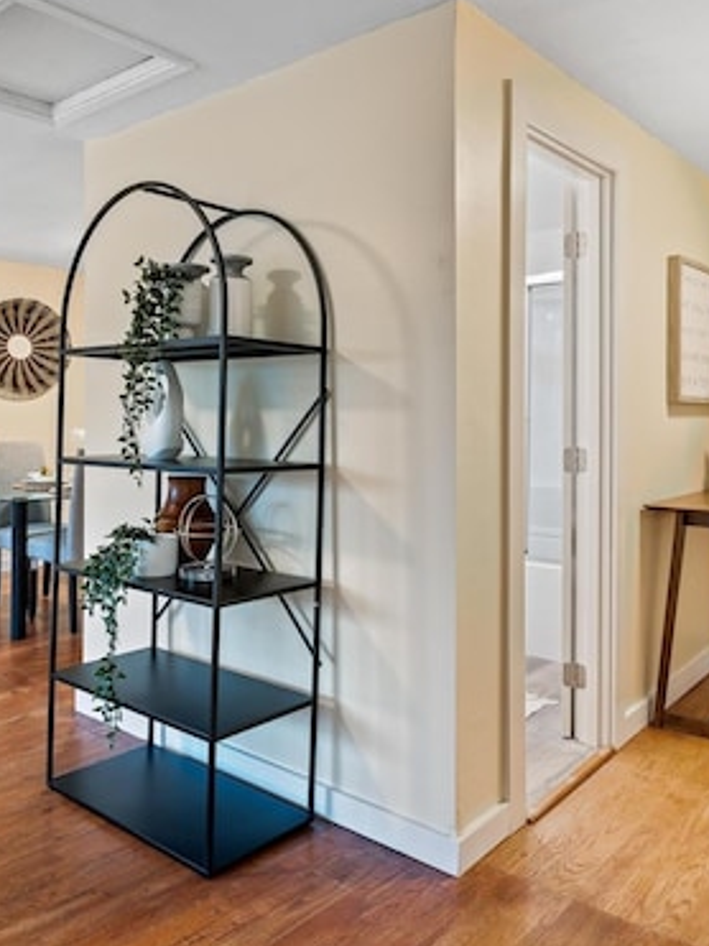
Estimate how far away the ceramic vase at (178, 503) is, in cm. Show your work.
Edges: (188, 475), (170, 532)
Physical span ≈ 18.0 cm
Span in the image = √((188 − 170)² + (532 − 475)²) = 60 px
Focal length ≈ 800 px
Depth = focal length × physical span / span in the image = 800 × 18.0 / 60 = 240.0 cm
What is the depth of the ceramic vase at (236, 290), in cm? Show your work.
Edges: (231, 254), (232, 335)
Physical span ≈ 24.7 cm
Span in the image = √((232 − 231)² + (335 − 254)²) = 81 px
Depth = focal length × physical span / span in the image = 800 × 24.7 / 81 = 244.0 cm
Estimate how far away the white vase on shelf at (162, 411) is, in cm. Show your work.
Edges: (160, 363), (160, 461)
Physical span ≈ 29.2 cm
Span in the image = 461 − 363 = 98 px
Depth = focal length × physical span / span in the image = 800 × 29.2 / 98 = 238.4 cm
